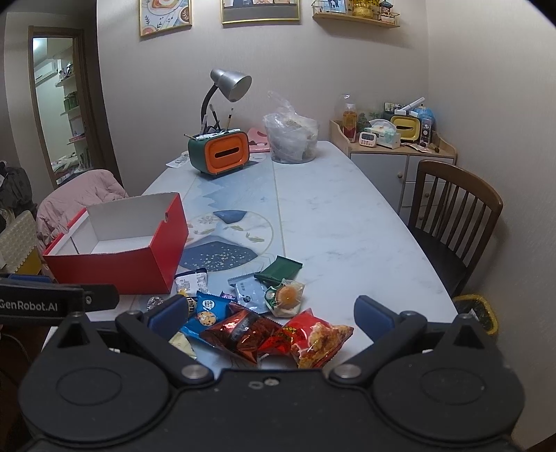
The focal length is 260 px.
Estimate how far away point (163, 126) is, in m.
1.222
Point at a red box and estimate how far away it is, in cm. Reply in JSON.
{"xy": [128, 243], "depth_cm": 56.9}
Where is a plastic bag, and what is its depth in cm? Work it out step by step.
Location: (292, 134)
Edges: (264, 125), (318, 132)
Size in the image = √((318 − 264)² + (132 − 125)²) = 54 px
Real size ≈ 20.5 cm
Distance = focal length × real size ÷ size in the image = 260 × 20.5 ÷ 54 = 98.7 cm
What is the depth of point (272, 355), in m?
0.327
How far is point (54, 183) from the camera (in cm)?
166.3
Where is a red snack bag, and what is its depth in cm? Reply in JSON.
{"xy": [309, 338], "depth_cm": 28.0}
